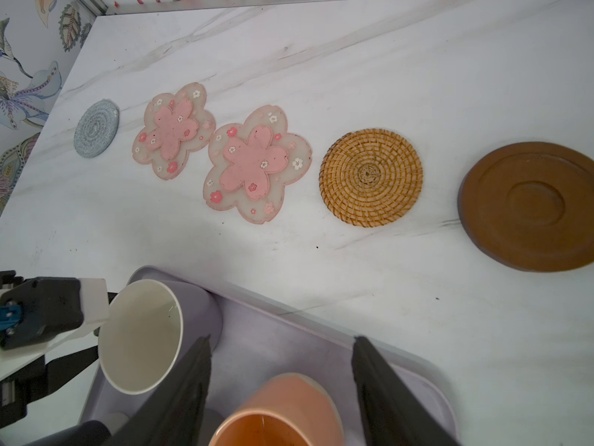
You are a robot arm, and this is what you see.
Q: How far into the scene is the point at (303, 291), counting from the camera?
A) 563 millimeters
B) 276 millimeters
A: B
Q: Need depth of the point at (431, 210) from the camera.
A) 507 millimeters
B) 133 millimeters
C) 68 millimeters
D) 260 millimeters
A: D
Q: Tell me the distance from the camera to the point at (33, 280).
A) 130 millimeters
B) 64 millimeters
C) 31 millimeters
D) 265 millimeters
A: A
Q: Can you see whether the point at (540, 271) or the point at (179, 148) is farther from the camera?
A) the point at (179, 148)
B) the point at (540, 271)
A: A
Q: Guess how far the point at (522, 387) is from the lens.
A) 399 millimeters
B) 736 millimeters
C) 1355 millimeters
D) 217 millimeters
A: D
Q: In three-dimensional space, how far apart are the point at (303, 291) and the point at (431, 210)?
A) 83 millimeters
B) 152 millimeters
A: B
